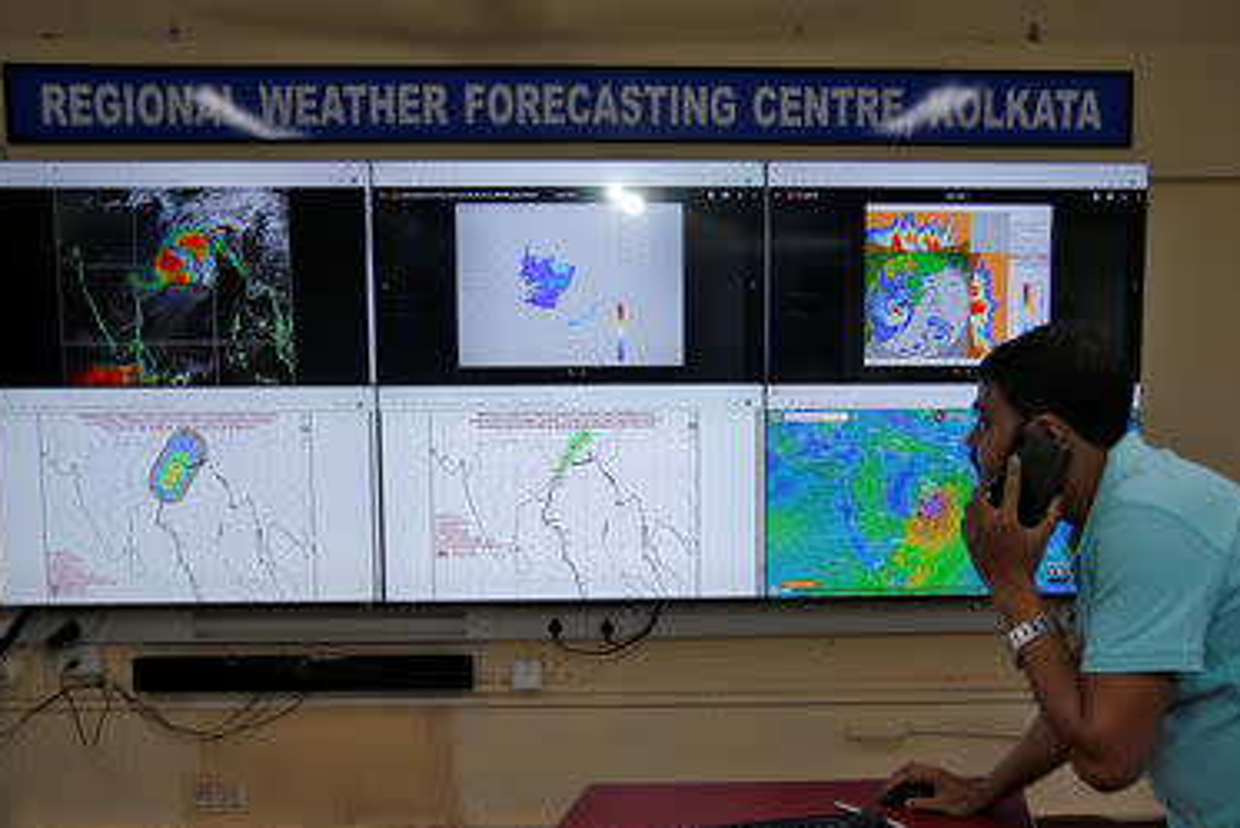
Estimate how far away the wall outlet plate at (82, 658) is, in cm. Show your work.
Edge pixels: (57, 660), (102, 660)
Real size ≈ 13.8 cm
Size in pixels = 102 − 57 = 45 px
Focal length ≈ 920 px
Distance = focal length × real size ÷ size in pixels = 920 × 13.8 ÷ 45 = 282.1 cm
